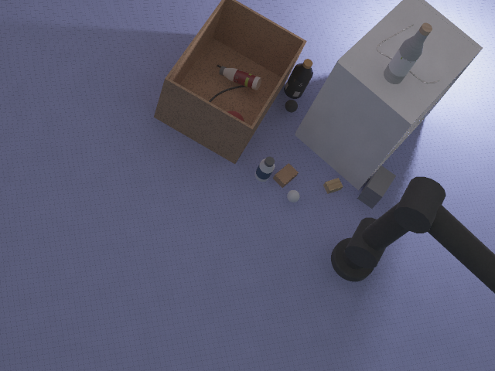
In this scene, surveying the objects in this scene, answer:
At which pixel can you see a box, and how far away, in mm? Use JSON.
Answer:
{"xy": [285, 175], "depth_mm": 2681}

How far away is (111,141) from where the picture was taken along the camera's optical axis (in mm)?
2612

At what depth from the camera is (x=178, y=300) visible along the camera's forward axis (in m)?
2.43

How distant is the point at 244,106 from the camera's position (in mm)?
2791

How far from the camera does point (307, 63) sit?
2.73 m

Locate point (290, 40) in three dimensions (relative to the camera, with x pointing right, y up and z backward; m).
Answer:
(0.138, 0.467, -2.722)

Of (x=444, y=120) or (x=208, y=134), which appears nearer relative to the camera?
(x=208, y=134)

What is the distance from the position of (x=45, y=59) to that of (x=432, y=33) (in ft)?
3.98

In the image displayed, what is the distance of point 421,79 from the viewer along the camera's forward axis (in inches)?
97.46

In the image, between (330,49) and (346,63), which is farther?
(330,49)

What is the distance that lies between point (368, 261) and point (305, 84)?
2.167 ft

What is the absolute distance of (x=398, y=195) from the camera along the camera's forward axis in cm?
278.7

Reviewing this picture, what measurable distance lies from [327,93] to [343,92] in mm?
68

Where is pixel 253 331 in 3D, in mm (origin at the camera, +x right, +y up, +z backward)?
(17, -424, -2445)

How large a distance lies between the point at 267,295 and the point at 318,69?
2.861 feet

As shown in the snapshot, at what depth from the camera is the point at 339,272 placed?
2582 millimetres

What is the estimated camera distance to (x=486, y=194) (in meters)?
2.88

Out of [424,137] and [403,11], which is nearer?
[403,11]

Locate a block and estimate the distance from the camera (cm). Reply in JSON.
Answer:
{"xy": [332, 185], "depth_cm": 271.1}
